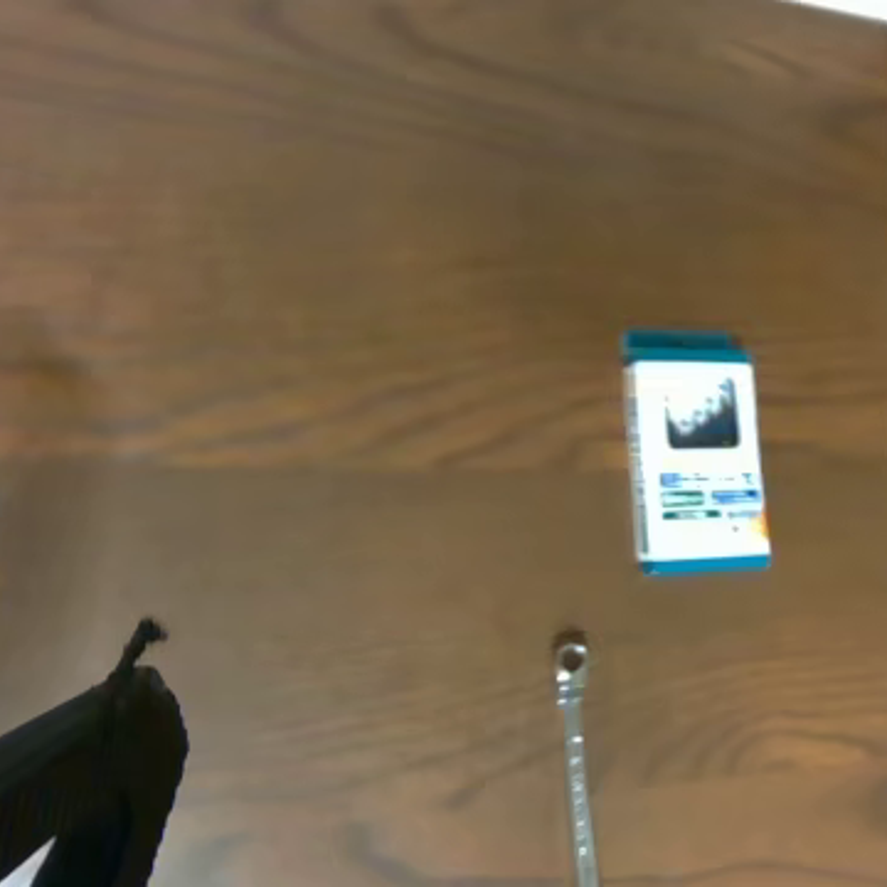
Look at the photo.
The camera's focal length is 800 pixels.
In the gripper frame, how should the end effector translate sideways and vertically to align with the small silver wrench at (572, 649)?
right by 0.7 cm, down by 21.8 cm
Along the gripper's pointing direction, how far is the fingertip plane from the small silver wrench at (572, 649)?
approximately 28.4 cm
